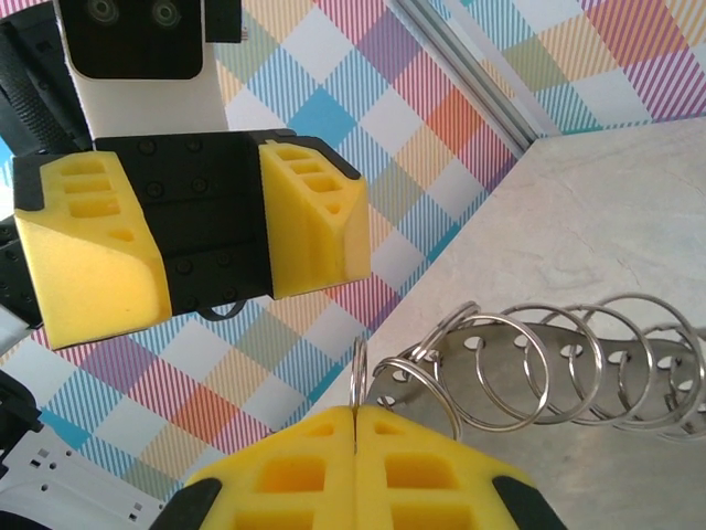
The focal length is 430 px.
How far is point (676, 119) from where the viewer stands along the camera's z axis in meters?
0.549

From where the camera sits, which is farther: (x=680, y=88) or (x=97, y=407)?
(x=97, y=407)

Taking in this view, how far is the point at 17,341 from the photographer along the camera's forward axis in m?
0.265

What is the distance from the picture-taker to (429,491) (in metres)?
0.060

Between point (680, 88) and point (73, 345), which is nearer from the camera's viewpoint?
point (73, 345)

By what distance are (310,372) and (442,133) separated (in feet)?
1.650

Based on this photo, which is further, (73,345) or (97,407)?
(97,407)

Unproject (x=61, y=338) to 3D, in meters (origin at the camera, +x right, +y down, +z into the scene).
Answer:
(-0.066, 0.017, 0.099)

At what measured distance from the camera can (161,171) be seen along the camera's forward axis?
0.155 meters

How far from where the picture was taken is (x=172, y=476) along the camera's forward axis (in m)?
0.780

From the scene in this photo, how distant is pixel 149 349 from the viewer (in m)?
0.724

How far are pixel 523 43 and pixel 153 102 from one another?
2.111 feet

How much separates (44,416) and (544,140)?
0.956 m

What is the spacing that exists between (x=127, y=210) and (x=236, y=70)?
65.9 centimetres

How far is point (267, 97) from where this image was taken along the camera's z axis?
69.9 cm

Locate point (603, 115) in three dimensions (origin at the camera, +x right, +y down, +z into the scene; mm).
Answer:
(379, -223, 635)

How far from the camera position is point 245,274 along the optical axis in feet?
0.584

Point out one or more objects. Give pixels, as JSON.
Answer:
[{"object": "large thin silver metal keyring", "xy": [530, 364]}]
